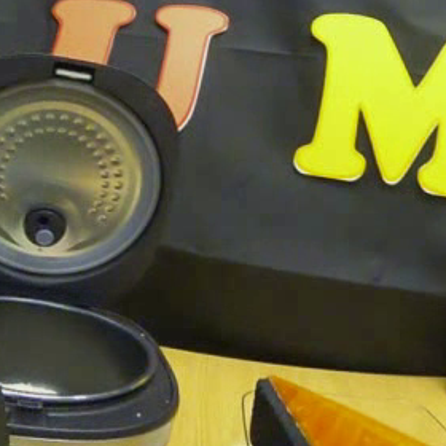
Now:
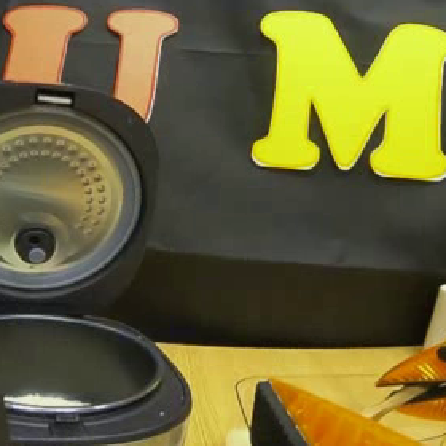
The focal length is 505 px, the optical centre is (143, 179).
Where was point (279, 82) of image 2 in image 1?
[328, 86]
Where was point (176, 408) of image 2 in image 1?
[162, 407]
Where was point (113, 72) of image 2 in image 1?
[158, 67]
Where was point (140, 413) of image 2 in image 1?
[123, 409]
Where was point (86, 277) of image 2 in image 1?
[95, 267]
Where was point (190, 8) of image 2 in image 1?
[241, 7]
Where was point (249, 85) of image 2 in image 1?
[296, 88]
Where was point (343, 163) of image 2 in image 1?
[389, 176]
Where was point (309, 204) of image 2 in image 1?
[349, 217]
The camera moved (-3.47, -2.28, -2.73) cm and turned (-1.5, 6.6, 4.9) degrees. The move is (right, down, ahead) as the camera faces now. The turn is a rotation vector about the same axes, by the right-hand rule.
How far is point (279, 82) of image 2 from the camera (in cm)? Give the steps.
Same point in image 1: (328, 86)
Lens distortion: too large to triangulate
Depth by eye: about 75.5 cm
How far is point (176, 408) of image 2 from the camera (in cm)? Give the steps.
Same point in image 1: (162, 407)
Lens distortion: too large to triangulate
Depth by eye: about 31.4 cm
